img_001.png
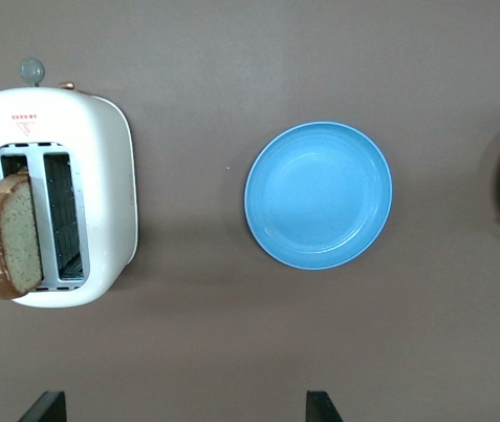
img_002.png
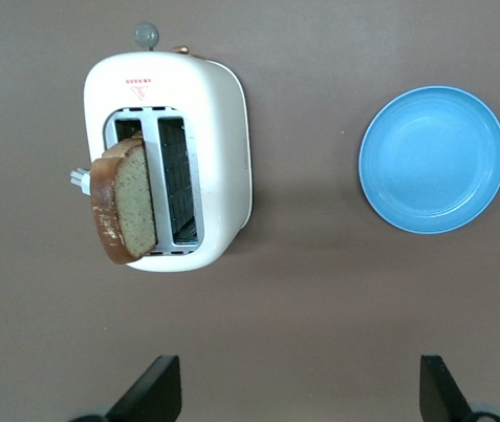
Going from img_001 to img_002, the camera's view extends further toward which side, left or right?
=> left
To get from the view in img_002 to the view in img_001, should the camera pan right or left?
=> right
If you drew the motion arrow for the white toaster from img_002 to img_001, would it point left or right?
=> left
